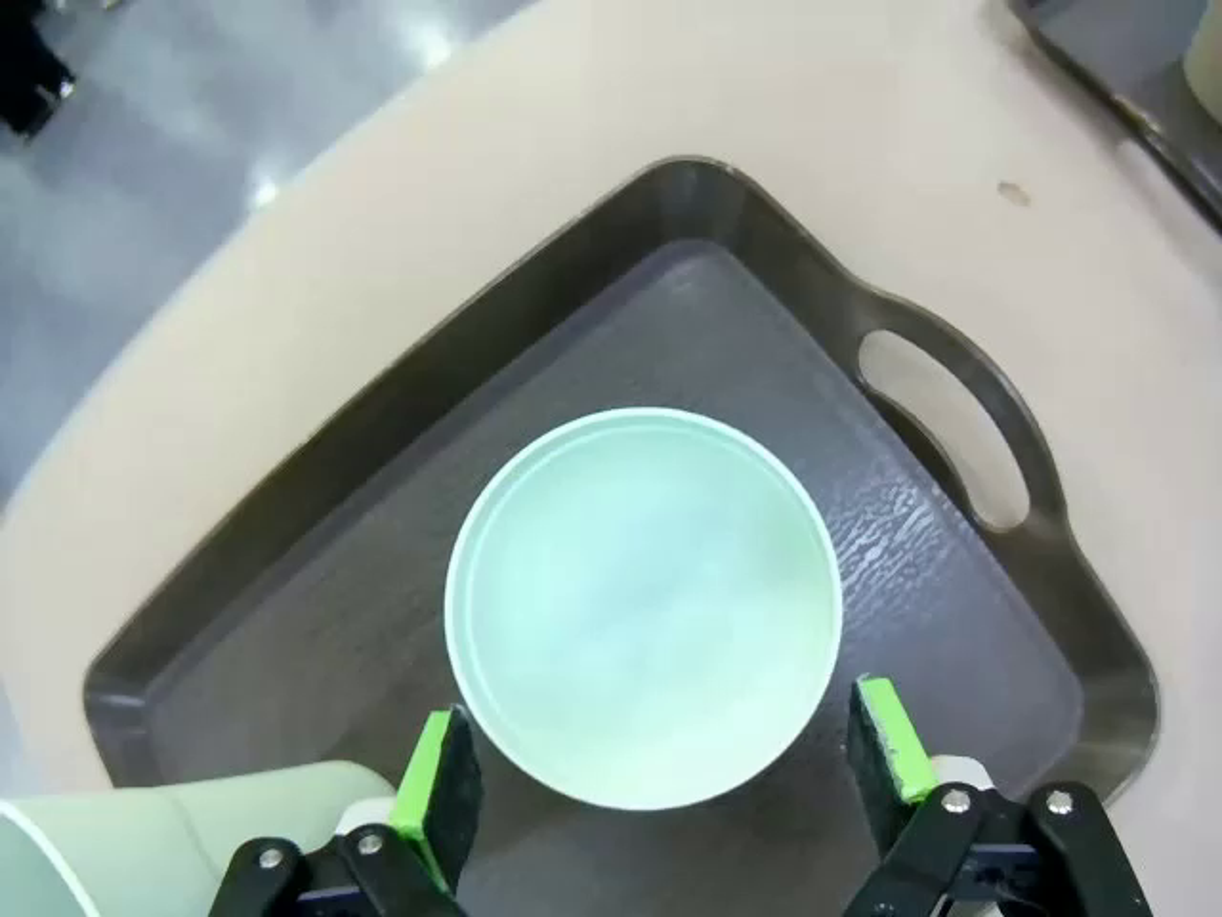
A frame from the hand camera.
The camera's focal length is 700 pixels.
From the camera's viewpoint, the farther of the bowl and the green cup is the bowl.
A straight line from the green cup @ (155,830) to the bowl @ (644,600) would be 16.7 centimetres long.
